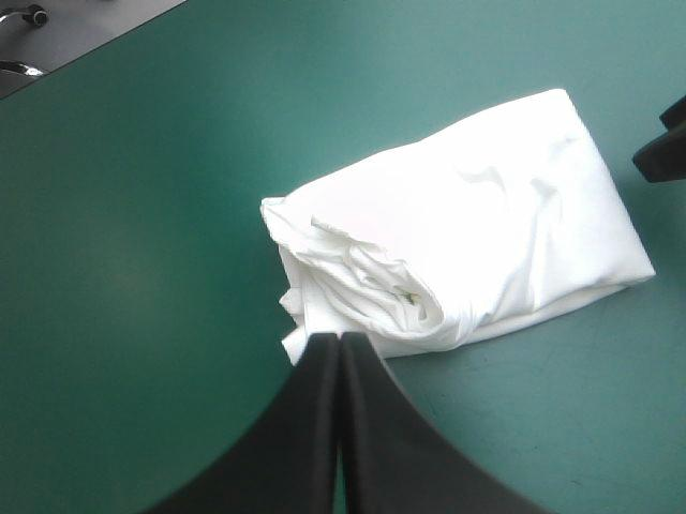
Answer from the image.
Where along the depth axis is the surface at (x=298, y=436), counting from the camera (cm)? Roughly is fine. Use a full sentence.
The distance between the lens and the surface at (x=298, y=436) is 8 cm.
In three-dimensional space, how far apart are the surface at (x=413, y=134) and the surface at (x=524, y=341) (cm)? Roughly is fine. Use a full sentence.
The distance separating the surface at (x=413, y=134) and the surface at (x=524, y=341) is roughly 19 cm.
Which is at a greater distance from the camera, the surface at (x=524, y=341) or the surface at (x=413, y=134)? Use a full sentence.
Comparing the surface at (x=524, y=341) with the surface at (x=413, y=134), the object at greater depth is the surface at (x=413, y=134).
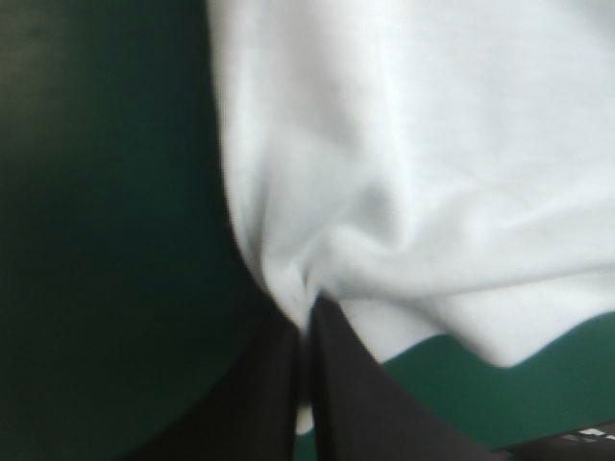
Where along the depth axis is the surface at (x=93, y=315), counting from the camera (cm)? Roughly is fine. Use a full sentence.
The distance between the lens and the surface at (x=93, y=315) is 10 cm.
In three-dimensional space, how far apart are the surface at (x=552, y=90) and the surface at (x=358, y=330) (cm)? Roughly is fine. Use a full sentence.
The distance separating the surface at (x=552, y=90) and the surface at (x=358, y=330) is roughly 7 cm.
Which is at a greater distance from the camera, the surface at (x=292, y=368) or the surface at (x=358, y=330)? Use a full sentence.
Comparing the surface at (x=292, y=368) with the surface at (x=358, y=330), the object at greater depth is the surface at (x=358, y=330).
